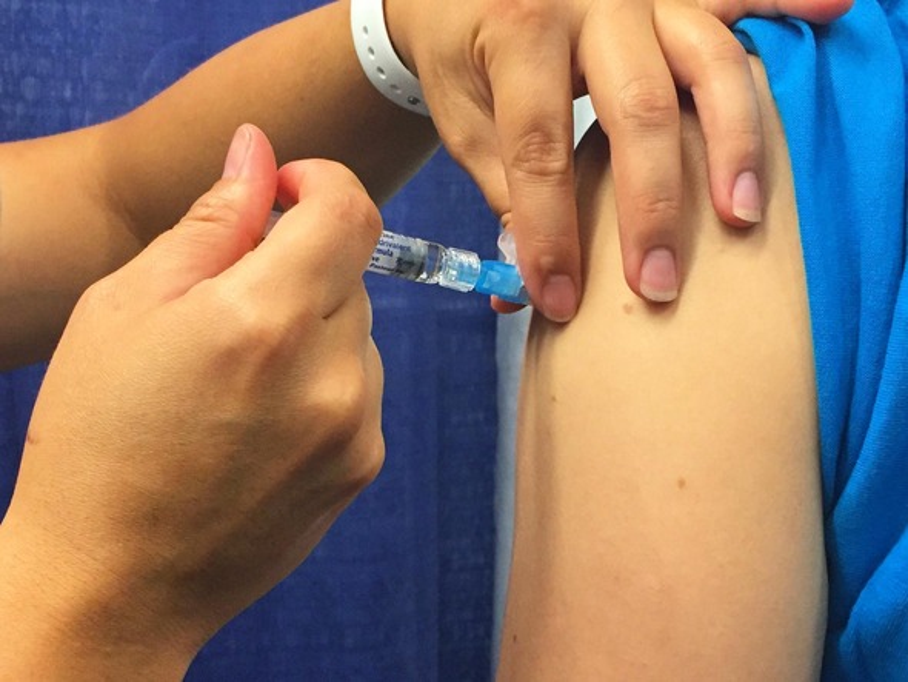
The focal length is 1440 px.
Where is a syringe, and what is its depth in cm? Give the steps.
Pixel: (443, 267)
Edges: (271, 223), (524, 288)
Apparent span = sqrt((524 - 271)^2 + (288 - 223)^2) = 261 px
Physical span: about 6.8 cm
Distance from the camera = focal length * physical span / apparent span = 1440 * 6.8 / 261 = 37.5 cm
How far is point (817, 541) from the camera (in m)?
0.332
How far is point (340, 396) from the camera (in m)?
0.311
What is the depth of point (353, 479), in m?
0.323
